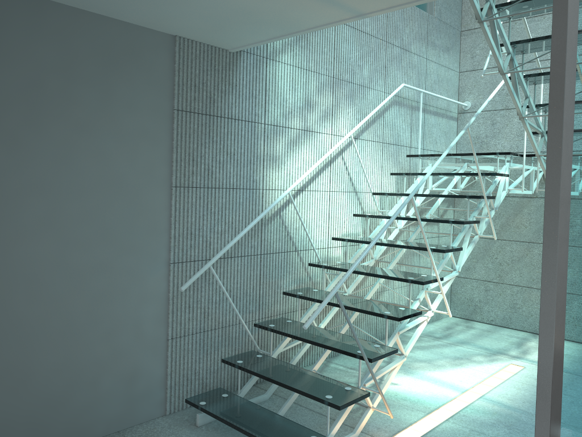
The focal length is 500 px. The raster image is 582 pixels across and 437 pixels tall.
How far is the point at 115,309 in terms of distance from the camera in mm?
2451

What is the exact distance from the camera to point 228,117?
2898 mm

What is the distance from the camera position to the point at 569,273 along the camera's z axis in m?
1.08

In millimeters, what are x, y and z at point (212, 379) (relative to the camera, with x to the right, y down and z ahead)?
(-450, 1019, 2882)

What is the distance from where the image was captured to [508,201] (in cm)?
465

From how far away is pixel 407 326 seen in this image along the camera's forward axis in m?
2.78

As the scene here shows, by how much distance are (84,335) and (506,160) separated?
3425 mm

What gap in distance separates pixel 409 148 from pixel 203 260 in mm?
2301

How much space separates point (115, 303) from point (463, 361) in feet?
8.33

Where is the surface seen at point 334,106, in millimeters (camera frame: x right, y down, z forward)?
(311, -673, 3600)

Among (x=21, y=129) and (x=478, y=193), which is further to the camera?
(x=478, y=193)

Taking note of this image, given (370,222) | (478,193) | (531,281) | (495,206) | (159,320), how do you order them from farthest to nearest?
(478,193)
(531,281)
(370,222)
(495,206)
(159,320)

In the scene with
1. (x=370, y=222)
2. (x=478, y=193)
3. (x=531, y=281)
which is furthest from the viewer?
(x=478, y=193)

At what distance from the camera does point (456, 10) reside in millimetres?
4894

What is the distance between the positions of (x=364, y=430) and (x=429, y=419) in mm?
404

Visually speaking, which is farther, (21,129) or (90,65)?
(90,65)

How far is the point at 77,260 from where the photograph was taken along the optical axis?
2307mm

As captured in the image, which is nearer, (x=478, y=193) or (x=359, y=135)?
(x=359, y=135)

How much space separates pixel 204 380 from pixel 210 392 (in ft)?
0.46

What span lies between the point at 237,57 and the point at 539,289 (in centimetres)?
336

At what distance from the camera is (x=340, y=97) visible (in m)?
3.64

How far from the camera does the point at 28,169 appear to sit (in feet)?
7.02

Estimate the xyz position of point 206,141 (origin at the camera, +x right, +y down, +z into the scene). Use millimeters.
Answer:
(-468, -327, 2790)
